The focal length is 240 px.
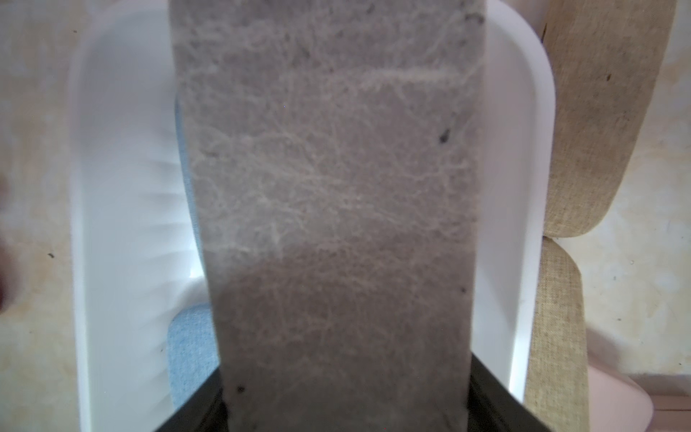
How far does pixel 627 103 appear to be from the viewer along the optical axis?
13.6 cm

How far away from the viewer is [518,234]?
11.5 cm

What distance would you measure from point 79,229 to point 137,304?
0.062m

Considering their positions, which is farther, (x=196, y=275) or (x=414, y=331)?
(x=196, y=275)

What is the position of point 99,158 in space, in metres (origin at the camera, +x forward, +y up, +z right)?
(0.146, 0.030, -0.150)

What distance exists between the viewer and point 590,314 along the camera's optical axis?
181 millimetres

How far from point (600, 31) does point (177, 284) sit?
330 millimetres

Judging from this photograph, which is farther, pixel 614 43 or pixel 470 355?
pixel 614 43

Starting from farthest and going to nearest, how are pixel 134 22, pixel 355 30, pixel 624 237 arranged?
pixel 624 237 > pixel 134 22 > pixel 355 30

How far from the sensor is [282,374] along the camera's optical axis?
65 millimetres

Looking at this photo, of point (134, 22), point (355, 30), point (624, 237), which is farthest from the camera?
point (624, 237)

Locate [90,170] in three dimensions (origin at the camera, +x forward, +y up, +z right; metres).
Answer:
(0.143, 0.023, -0.152)

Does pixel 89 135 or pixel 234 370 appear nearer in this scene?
pixel 234 370

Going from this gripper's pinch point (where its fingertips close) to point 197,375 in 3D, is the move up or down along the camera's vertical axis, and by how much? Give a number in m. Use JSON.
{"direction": "down", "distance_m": 0.062}

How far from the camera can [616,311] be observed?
0.585 ft

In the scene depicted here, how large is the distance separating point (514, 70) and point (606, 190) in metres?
0.097

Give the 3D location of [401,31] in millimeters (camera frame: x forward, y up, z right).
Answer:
(53, 37, 12)

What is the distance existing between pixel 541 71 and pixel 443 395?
5.15 inches

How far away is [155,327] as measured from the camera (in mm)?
188

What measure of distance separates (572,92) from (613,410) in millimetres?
190

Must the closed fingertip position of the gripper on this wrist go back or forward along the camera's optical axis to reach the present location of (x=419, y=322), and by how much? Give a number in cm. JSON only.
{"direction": "back", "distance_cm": 3.1}

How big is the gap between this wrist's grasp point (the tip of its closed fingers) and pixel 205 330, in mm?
143

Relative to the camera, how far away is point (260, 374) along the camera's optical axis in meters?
0.064

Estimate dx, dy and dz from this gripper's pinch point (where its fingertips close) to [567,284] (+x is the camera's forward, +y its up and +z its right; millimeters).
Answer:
(47, 11, 129)

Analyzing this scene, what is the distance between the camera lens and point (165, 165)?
0.614 ft

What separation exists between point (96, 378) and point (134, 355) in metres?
0.023

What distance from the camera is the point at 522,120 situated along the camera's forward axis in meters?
0.112
